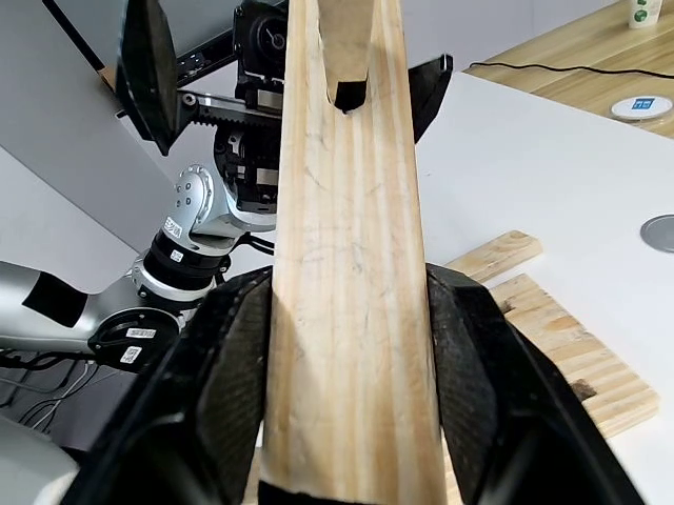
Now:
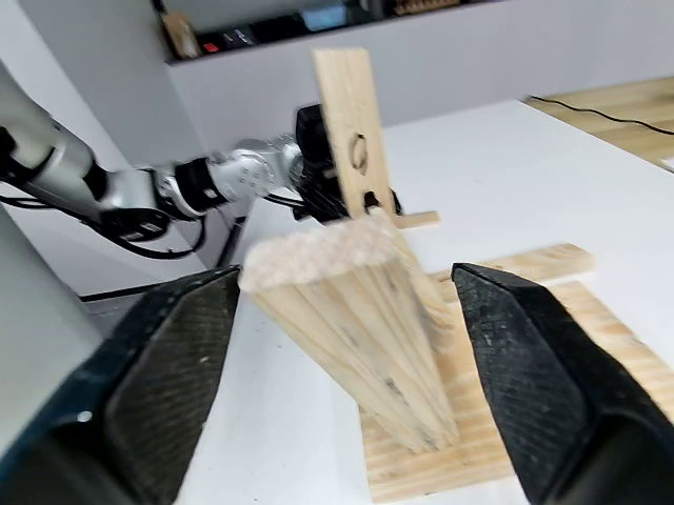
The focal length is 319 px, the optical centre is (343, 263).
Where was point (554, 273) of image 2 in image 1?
[502, 267]
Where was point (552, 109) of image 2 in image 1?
[495, 73]
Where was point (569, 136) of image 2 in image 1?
[512, 102]
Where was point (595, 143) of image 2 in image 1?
[538, 105]
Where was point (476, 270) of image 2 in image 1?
on the gripper
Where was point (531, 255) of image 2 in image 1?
[479, 252]
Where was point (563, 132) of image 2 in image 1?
[506, 98]
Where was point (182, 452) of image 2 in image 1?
on the gripper
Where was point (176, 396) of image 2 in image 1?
on the gripper
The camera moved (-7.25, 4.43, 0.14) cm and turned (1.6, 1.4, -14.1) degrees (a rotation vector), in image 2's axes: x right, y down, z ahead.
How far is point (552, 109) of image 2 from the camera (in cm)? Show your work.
Match in image 1: (495, 73)
Lens distortion: small
Corrected for the turn = (495, 73) rotated by (-1.6, -1.4, 14.1) degrees = (523, 127)
Disparity in x = 523 - 552 = -29 px
Pixels from centre = 523 - 343 = 180 px
Depth = (focal length * move right - pixels from centre * move ahead) / disparity = (319 * (-7.25) - 180 * 0.14) / (-29) = (-2312.75 - 25.2) / (-29) = -2337.95 / (-29) = 80.6 cm
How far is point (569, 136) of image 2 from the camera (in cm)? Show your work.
Match in image 1: (512, 102)
Lens distortion: small
Corrected for the turn = (512, 102) rotated by (-1.6, -1.4, 14.1) degrees = (532, 159)
Disparity in x = 532 - 569 = -37 px
Pixels from centre = 532 - 343 = 189 px
Depth = (focal length * move right - pixels from centre * move ahead) / disparity = (319 * (-7.25) - 189 * 0.14) / (-37) = (-2312.75 - 26.46) / (-37) = -2339.21 / (-37) = 63.2 cm
